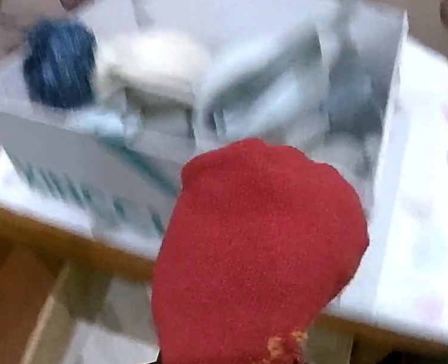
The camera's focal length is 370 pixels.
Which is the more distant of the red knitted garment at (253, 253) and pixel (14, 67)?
pixel (14, 67)
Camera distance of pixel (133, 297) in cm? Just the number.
48.2
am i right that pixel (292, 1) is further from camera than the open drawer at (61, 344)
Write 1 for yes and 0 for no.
0
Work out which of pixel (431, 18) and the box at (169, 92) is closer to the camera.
box at (169, 92)
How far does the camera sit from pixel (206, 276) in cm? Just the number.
8.6
